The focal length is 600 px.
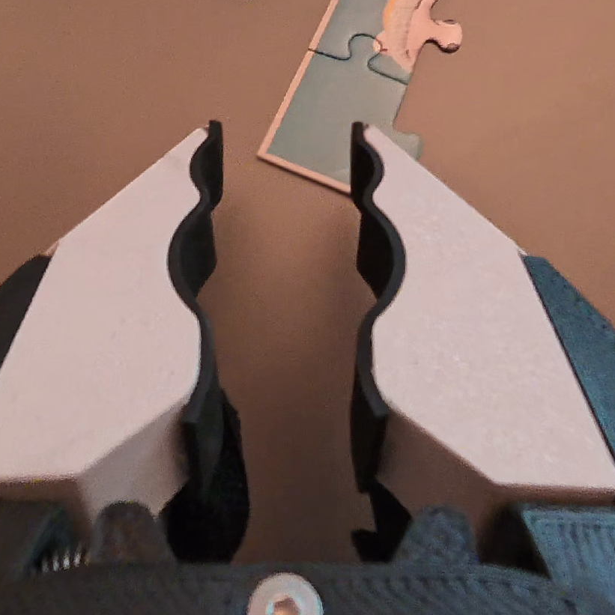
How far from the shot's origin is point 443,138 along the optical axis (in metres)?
0.17

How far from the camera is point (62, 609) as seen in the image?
0.06 m

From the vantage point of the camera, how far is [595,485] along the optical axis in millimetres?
68

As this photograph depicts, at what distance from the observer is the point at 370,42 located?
0.18m

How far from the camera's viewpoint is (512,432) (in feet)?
0.24

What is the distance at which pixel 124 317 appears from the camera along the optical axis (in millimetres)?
83
